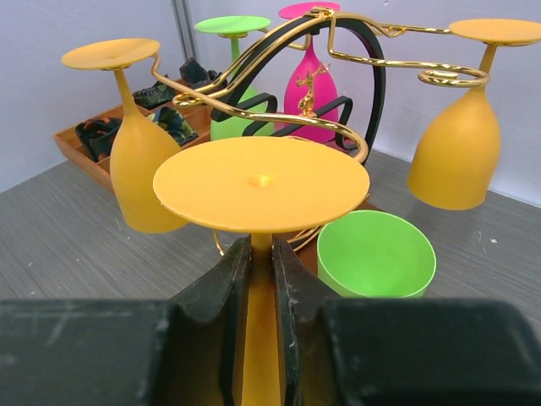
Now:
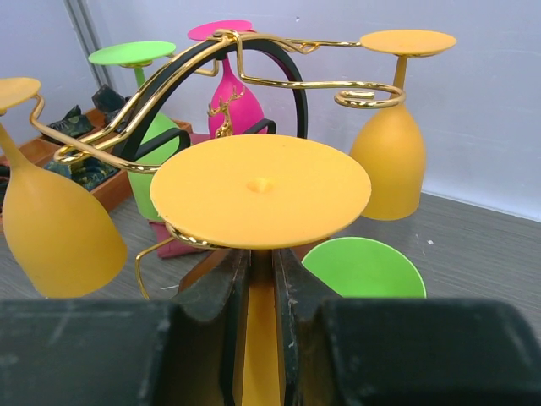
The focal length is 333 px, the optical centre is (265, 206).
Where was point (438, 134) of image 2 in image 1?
[520, 132]
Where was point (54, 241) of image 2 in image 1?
[150, 181]
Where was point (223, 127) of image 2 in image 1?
[306, 98]
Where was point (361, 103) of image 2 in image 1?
[443, 81]
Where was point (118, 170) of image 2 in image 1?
[198, 135]
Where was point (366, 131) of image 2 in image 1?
[441, 117]
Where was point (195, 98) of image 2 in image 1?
[272, 77]
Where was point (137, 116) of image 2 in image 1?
[239, 77]
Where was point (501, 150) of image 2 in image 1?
out of view
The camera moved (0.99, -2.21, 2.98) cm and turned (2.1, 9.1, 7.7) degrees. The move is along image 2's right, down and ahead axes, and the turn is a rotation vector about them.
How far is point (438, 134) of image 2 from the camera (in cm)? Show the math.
Same point in image 1: (520, 132)
Lens distortion: small
Corrected for the turn = (520, 132) rotated by (-2.1, -9.1, -7.7) degrees = (433, 124)
Shift in y = 124 - 134 = -10 px
Pixels from centre = 124 - 206 = -82 px
Depth = (focal length × move down - pixels from centre × move ahead) / shift = (333 × (-2.21) - (-82) × 2.98) / (-10) = (-735.93 - (-244.36)) / (-10) = -491.57 / (-10) = 49.2 cm
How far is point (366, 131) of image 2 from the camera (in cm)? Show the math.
Same point in image 1: (441, 117)
Lens distortion: small
Corrected for the turn = (441, 117) rotated by (-2.1, -9.1, -7.7) degrees = (366, 117)
Shift in y = 117 - 131 = -14 px
Pixels from centre = 117 - 206 = -89 px
Depth = (focal length × move down - pixels from centre × move ahead) / shift = (333 × (-2.21) - (-89) × 2.98) / (-14) = (-735.93 - (-265.22)) / (-14) = -470.71 / (-14) = 33.6 cm
